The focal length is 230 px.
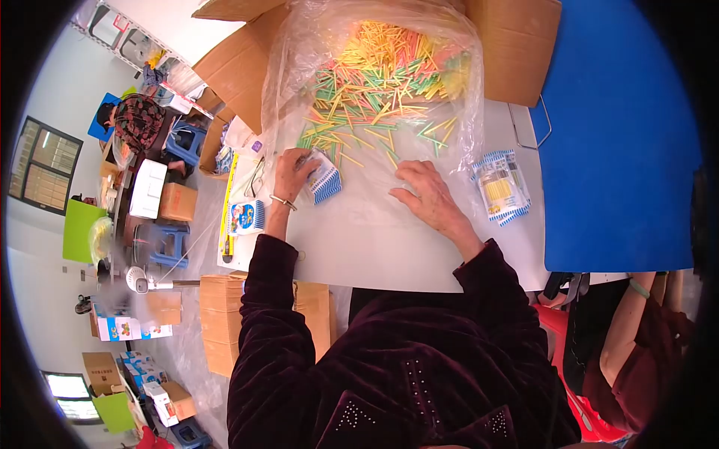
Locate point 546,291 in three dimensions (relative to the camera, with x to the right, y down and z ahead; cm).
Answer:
(33.7, 12.2, 29.5)

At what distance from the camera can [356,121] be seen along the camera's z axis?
466 mm

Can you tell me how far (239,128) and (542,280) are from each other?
0.71 meters

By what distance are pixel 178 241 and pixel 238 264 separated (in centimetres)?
148.7

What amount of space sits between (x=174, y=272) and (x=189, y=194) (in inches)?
29.81

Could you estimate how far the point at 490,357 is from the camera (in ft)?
0.67

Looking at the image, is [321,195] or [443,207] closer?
[443,207]

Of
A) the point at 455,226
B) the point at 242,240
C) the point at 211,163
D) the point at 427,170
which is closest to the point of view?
the point at 455,226

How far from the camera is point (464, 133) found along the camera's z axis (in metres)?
0.35

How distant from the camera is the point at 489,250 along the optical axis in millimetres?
304

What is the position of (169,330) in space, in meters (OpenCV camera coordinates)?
(-1.855, 1.050, 1.483)

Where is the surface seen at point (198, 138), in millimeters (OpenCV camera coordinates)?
(-1439, -761, 1595)

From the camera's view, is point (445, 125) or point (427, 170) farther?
point (445, 125)

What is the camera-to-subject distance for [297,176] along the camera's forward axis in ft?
1.35

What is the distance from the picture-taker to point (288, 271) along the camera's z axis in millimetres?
410

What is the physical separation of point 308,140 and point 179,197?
1.61 m

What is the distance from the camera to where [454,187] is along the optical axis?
0.38 metres

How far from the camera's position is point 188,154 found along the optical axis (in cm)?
156.1

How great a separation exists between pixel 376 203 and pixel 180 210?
1.80m

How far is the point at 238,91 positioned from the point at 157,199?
1.56m

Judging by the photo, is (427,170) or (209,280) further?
(209,280)

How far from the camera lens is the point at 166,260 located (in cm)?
158.1

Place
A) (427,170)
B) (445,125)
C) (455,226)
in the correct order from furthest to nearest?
(445,125) > (427,170) > (455,226)
